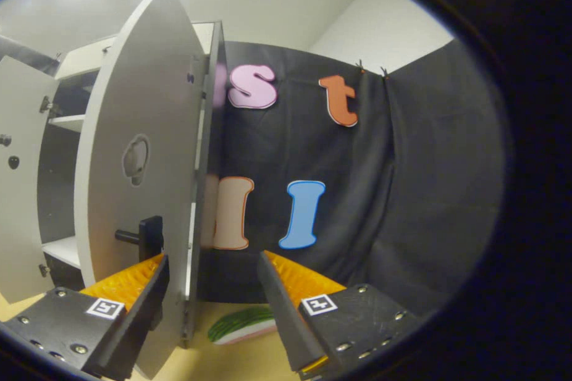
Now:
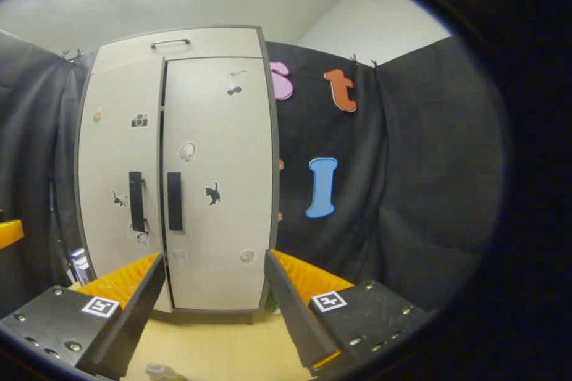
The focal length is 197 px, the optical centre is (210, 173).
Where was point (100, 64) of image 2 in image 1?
[67, 67]
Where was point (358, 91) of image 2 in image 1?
[361, 102]
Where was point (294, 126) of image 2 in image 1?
[273, 140]
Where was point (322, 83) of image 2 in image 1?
[316, 90]
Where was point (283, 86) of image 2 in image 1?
[264, 93]
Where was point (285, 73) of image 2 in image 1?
[269, 78]
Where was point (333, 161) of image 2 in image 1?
[319, 185]
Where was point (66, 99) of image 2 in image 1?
hidden
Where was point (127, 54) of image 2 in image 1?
[84, 60]
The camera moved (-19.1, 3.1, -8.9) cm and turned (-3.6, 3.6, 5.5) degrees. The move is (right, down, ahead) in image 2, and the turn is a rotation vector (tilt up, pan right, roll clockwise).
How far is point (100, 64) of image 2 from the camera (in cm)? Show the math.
Same point in image 1: (67, 67)
Lens distortion: too large to triangulate
Estimated depth ≈ 44.8 cm
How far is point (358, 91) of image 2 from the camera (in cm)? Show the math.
Same point in image 1: (361, 102)
Lens distortion: too large to triangulate
Estimated depth ≈ 74.3 cm
